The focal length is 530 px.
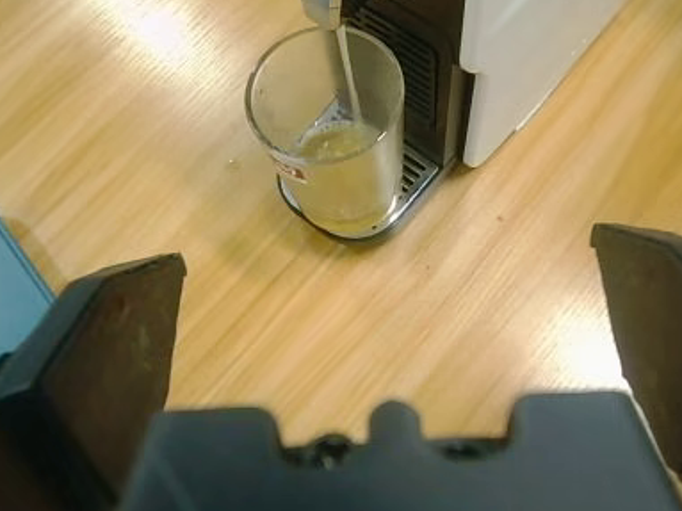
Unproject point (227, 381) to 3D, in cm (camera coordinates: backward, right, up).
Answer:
(-31.1, -6.7, -7.4)

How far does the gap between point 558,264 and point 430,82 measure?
13.5 cm

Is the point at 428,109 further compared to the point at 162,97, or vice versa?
the point at 162,97

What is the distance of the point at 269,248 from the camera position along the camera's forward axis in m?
0.34

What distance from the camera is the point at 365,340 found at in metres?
0.31

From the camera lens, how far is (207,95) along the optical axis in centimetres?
38.8

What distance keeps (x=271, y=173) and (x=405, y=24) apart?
0.491 ft

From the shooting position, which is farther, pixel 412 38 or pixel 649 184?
pixel 649 184

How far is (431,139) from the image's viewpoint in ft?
0.99

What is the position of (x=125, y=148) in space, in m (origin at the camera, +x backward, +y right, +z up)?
(-0.379, -0.146, 0.072)

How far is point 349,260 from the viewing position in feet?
1.08

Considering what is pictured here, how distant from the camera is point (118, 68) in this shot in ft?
1.33

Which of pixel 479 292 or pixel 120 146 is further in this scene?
pixel 120 146

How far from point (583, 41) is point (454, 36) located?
0.545 ft

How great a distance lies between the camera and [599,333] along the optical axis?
293 millimetres

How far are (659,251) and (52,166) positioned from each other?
0.39 metres

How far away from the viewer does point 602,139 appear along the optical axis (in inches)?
13.32

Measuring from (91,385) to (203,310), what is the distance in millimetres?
248

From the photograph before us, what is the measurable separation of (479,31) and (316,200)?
0.11 m

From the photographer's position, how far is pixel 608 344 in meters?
0.29

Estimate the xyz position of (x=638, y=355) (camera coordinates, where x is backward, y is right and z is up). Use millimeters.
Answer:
(-96, 57, -19)

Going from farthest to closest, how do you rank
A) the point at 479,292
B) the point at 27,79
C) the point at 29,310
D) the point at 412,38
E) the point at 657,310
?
the point at 27,79 > the point at 29,310 > the point at 479,292 > the point at 412,38 > the point at 657,310

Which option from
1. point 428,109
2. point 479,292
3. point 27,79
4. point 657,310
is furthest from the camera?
point 27,79
